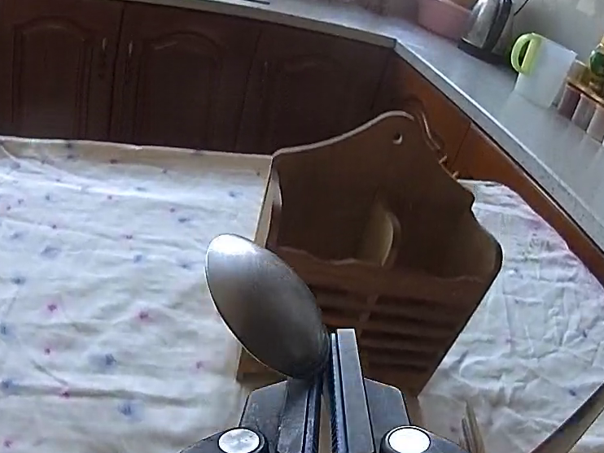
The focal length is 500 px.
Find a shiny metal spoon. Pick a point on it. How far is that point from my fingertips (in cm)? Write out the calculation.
Where the fingertips would meet: pixel (316, 347), depth ≈ 13.1 cm
Shiny metal spoon: pixel (268, 306), depth ≈ 10.5 cm
Ahead = object depth - fingertip depth = 10.5 - 13.1 = -2.6 cm
Right of the fingertips ≈ -1.0 cm
Down from the fingertips ≈ -1.6 cm
Distance = sqrt(ahead^2 + right^2 + down^2) = sqrt((-2.6)^2 + (-1.0)^2 + (-1.6)^2) = 3.2 cm
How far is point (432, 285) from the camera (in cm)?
29.9
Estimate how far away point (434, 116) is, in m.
1.079
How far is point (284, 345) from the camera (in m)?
0.104
